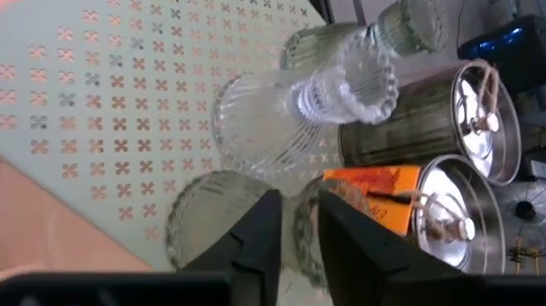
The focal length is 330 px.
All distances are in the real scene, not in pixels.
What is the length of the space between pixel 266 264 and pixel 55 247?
198mm

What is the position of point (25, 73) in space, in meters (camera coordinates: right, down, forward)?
(-0.109, -0.035, 0.143)

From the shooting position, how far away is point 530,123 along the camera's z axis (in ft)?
8.492

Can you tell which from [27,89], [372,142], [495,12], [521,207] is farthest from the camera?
[495,12]

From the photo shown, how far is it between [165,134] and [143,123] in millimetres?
12

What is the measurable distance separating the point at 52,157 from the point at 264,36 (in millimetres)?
146

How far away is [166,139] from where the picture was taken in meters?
0.173

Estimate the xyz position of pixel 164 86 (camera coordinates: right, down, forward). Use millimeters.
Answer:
(-59, -36, 178)

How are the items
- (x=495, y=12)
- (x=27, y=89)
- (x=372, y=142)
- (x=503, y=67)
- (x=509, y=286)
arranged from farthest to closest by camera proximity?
(x=495, y=12) → (x=503, y=67) → (x=372, y=142) → (x=27, y=89) → (x=509, y=286)

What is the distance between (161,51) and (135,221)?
92 mm

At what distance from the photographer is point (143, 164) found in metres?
0.164

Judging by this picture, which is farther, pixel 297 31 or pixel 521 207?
pixel 521 207

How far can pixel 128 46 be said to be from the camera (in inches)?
6.72

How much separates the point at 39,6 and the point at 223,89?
9.7 cm

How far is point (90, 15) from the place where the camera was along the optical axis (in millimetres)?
163

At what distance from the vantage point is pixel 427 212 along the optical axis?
15.7 cm

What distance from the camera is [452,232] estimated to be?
0.161m

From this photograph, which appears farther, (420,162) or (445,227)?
(420,162)

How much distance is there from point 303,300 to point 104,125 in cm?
15.1

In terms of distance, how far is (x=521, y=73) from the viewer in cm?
229.5

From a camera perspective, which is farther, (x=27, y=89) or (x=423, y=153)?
(x=423, y=153)

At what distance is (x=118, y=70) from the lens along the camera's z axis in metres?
0.165

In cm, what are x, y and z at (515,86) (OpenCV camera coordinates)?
(173.3, -47.7, 233.8)
